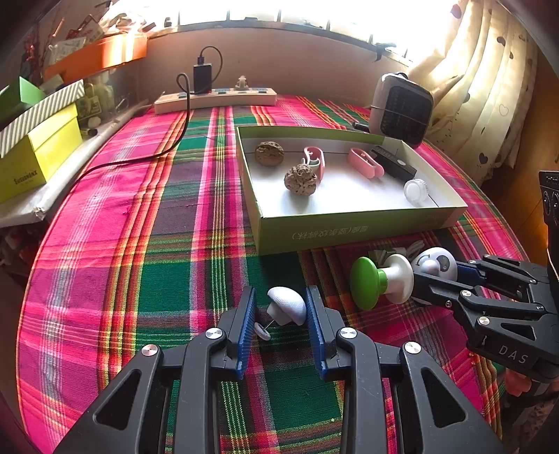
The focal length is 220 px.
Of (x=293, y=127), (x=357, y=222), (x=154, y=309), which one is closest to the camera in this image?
(x=154, y=309)

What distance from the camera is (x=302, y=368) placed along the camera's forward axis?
0.103m

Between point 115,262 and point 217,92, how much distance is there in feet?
1.313

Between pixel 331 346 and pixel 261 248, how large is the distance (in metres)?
0.080

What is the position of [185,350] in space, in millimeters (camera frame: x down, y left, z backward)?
(43, 35, -68)

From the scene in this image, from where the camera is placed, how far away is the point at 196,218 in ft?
0.539

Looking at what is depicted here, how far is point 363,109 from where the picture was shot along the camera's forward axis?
1.685 feet

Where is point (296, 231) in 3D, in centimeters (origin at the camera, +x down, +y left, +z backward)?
(-0.4, -1.1, -13.3)

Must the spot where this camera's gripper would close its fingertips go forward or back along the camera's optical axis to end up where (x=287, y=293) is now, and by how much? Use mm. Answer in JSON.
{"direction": "back", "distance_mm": 23}

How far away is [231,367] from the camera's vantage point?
0.065m

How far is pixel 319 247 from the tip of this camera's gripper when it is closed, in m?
0.049

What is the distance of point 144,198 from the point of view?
0.563 feet

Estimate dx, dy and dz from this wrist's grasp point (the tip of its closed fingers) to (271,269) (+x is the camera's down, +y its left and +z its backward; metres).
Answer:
(-0.014, 0.005, -0.013)

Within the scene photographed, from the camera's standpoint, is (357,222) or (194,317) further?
(357,222)

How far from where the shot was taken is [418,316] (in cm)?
12.8

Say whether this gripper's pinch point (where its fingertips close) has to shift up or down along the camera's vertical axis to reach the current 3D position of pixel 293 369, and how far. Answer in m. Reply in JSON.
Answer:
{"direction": "down", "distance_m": 0.038}

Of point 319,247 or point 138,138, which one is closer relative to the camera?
point 319,247

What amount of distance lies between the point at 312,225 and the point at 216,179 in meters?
0.118

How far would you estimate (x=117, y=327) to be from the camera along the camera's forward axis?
99mm

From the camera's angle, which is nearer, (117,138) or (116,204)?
(116,204)

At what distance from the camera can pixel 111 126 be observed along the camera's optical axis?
0.312 metres

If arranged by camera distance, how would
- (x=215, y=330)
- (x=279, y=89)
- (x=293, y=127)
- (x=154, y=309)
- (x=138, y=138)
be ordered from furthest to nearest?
(x=279, y=89)
(x=138, y=138)
(x=293, y=127)
(x=154, y=309)
(x=215, y=330)

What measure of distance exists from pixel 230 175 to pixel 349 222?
0.128 m

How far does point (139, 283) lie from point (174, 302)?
0.103 feet

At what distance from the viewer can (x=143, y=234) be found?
0.483 feet

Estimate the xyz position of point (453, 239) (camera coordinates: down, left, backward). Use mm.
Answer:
(3, -202, -190)

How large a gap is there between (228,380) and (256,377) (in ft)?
0.131
